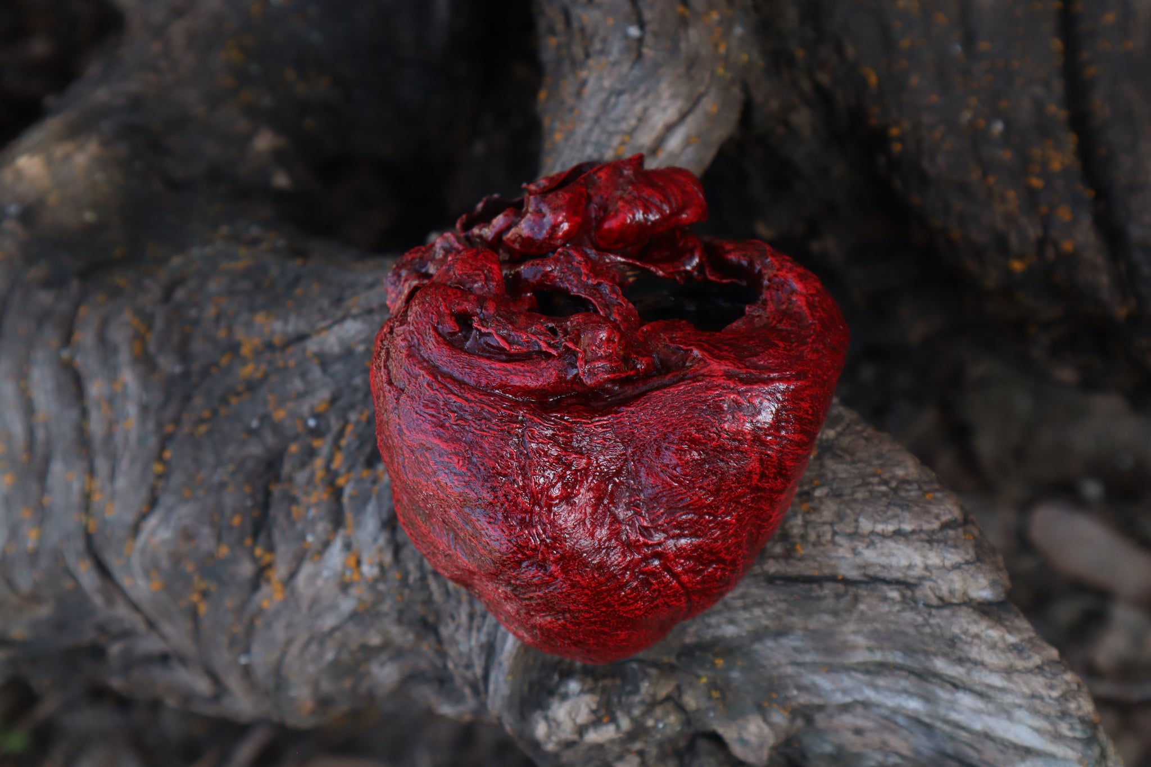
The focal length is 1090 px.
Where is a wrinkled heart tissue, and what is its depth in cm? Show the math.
Position in the image: (600, 404)
Edges: (531, 645), (669, 169)
Size in pixels = √((669 - 531)² + (645 - 169)²) = 496 px
True size ≈ 10.5 cm
Distance from the camera = focal length × true size / size in pixels = 1090 × 10.5 / 496 = 23.1 cm
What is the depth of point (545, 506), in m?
0.22
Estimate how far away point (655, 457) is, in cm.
22.5
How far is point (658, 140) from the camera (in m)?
0.32
